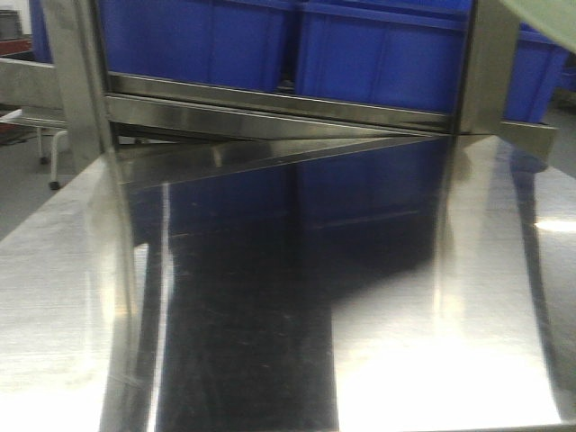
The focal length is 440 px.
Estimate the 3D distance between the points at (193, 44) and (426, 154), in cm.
47.3
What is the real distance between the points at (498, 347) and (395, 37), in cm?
60.2
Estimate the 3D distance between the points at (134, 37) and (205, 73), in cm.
14.0
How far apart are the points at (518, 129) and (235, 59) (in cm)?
52.5
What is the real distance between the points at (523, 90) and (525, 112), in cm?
3.8
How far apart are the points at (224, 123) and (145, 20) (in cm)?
27.3
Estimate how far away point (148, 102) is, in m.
0.703
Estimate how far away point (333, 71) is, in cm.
76.1
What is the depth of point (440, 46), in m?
0.743
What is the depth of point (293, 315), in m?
0.302
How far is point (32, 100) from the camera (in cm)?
72.5
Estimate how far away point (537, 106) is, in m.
0.791
